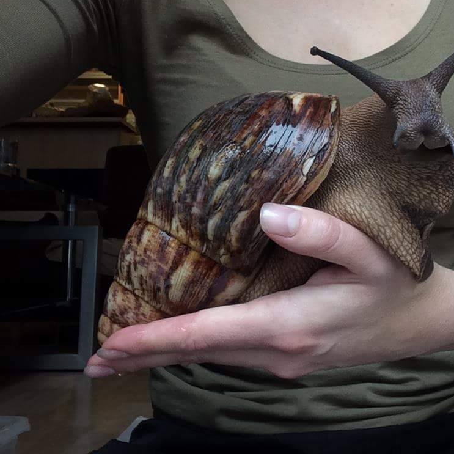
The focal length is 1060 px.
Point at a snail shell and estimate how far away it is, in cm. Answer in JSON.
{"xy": [219, 203], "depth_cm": 45.7}
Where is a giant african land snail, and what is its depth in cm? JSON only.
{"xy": [288, 165], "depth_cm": 45.3}
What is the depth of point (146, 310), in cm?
46.8
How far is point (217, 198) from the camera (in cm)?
45.8
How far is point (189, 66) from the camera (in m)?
0.593
